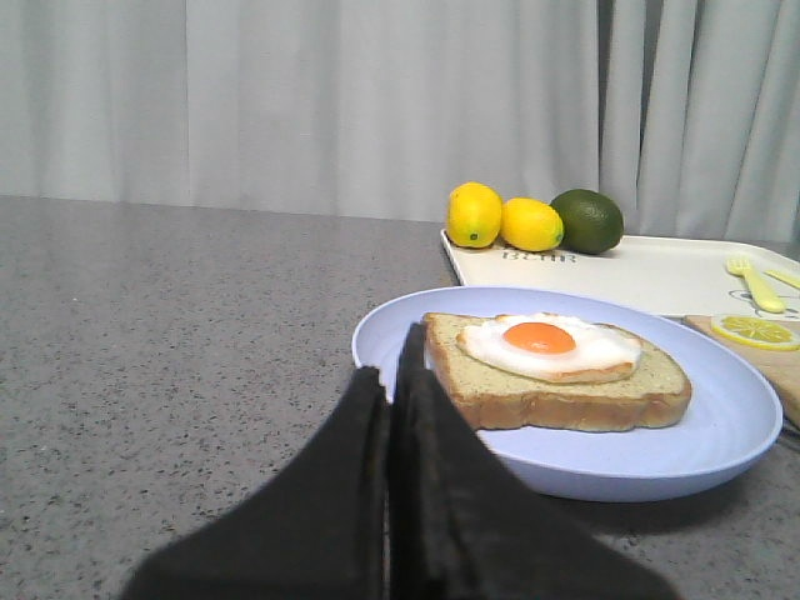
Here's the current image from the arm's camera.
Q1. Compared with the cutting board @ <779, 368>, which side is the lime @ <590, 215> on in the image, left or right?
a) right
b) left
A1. b

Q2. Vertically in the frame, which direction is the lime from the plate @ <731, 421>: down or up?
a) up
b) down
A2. a

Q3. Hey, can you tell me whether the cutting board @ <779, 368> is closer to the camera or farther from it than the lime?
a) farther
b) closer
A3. b

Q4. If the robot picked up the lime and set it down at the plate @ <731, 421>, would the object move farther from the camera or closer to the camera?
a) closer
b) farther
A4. a

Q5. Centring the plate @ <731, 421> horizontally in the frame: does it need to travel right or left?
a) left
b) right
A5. a

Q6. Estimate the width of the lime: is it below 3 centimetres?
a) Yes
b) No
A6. b

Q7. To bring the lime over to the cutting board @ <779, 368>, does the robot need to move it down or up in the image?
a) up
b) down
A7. b

